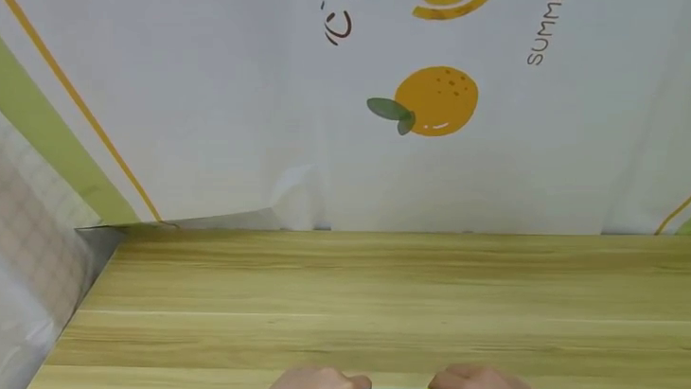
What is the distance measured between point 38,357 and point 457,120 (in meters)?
0.613

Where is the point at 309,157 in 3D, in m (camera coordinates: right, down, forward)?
(-0.051, -0.058, 0.659)

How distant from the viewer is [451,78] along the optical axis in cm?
49.9

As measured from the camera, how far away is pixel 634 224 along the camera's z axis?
691 mm

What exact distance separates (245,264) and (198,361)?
17.2 cm

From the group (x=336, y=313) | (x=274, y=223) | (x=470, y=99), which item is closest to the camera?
(x=470, y=99)

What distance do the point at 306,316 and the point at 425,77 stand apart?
1.220 ft

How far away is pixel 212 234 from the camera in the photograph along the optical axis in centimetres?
72.6

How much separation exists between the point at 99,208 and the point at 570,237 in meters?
0.718

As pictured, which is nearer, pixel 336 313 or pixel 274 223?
pixel 336 313

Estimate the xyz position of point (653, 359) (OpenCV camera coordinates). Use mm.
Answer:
(383, 227, 511)

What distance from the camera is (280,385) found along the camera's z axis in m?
0.381

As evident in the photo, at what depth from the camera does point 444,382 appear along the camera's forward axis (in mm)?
385

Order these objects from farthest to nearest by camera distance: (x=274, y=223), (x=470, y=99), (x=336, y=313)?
(x=274, y=223) > (x=336, y=313) > (x=470, y=99)

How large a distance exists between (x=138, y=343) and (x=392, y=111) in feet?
1.516

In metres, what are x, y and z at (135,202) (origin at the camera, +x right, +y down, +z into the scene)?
(-0.289, 0.014, 0.638)

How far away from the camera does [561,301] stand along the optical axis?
0.593 metres

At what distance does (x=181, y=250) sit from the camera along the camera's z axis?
701mm

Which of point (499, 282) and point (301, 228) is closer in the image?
point (499, 282)

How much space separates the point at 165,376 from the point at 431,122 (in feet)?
1.565

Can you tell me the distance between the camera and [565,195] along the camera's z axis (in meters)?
0.663

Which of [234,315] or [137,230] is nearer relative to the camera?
[234,315]

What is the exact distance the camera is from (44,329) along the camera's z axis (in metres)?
0.567
